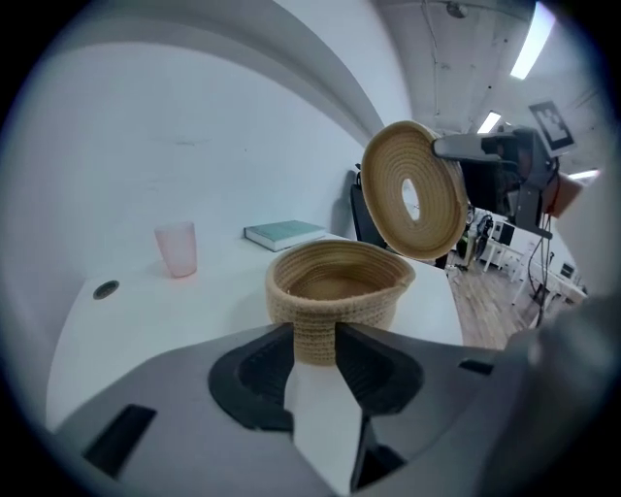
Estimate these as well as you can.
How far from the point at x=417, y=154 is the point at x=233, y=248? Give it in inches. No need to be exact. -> 18 in.
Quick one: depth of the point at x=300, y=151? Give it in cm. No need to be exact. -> 55 cm.
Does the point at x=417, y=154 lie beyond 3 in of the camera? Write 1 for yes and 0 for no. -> 1
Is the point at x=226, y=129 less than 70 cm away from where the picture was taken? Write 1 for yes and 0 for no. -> 1
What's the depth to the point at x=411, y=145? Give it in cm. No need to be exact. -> 16 cm.
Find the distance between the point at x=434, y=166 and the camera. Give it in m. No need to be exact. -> 0.15 m.
